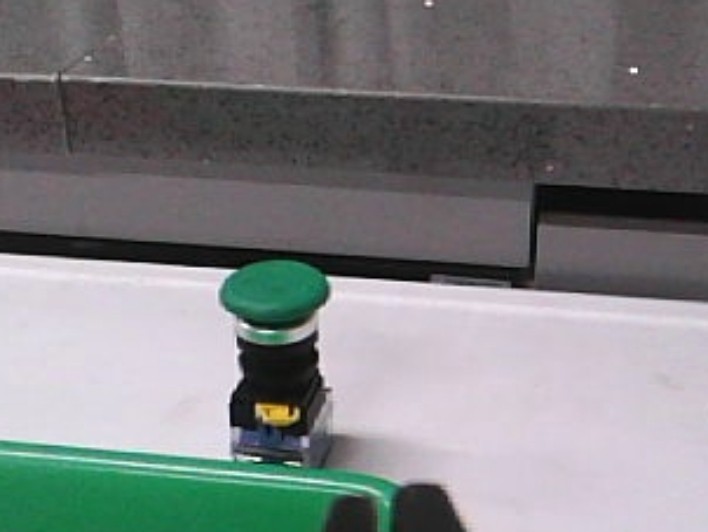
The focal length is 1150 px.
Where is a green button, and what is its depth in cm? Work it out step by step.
Position in the image: (277, 291)
Edges: (221, 294), (329, 294)
Span in the image = 329 - 221 = 108 px
Actual span: about 3.7 cm
Depth = focal length * actual span / span in the image = 1150 * 3.7 / 108 = 39.4 cm
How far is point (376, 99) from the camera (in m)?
0.52
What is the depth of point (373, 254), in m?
0.57
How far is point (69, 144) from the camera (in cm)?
55.4
